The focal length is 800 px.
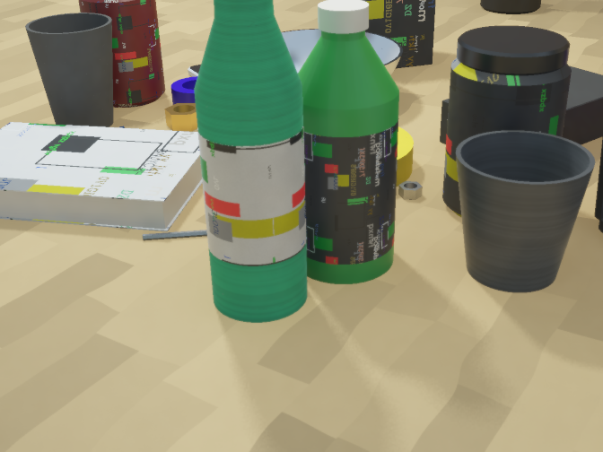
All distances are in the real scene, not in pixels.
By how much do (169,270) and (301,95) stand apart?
168 millimetres

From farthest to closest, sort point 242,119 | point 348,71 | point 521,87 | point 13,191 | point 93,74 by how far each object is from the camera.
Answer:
1. point 93,74
2. point 13,191
3. point 521,87
4. point 348,71
5. point 242,119

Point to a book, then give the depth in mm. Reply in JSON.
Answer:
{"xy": [74, 177], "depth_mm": 617}

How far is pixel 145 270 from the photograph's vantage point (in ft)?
1.78

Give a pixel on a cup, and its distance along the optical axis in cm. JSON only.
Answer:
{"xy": [75, 66], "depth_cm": 72.6}

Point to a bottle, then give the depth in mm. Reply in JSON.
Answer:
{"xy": [348, 150], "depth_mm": 476}

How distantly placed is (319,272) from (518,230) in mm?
128

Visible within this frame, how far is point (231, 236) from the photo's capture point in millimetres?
460

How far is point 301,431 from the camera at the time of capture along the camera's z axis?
1.318 feet

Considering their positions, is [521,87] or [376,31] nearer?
[521,87]

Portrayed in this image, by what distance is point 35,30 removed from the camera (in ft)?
2.46

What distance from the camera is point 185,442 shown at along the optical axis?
1.302 feet

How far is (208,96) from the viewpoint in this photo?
426 millimetres

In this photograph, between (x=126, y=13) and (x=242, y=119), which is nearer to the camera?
(x=242, y=119)

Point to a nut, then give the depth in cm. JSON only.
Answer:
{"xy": [410, 190], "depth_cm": 62.2}

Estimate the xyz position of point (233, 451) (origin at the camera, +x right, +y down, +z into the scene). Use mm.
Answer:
(-33, 110, 391)

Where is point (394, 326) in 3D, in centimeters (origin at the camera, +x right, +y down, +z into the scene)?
(5.5, 6.0, 47.8)

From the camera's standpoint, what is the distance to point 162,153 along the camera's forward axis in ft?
2.14

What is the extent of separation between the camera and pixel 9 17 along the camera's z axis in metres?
1.18

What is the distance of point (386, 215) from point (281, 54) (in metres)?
0.14

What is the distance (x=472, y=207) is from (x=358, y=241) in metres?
0.07
